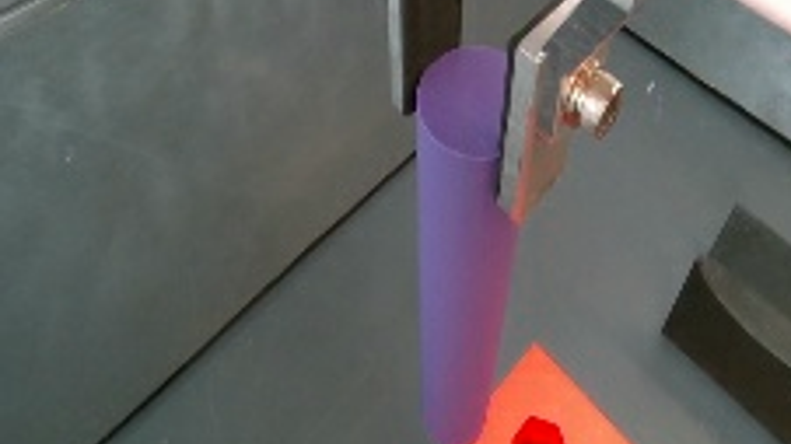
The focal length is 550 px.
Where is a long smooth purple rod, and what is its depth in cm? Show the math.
Location: (456, 263)
Edges: (418, 248), (512, 248)
Size in the image = 512 - 418 = 94 px
True size ≈ 3.1 cm
Distance = focal length × true size / size in the image = 550 × 3.1 / 94 = 18.1 cm
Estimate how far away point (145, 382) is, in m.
0.404
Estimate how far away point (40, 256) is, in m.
0.367
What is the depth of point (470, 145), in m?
0.146
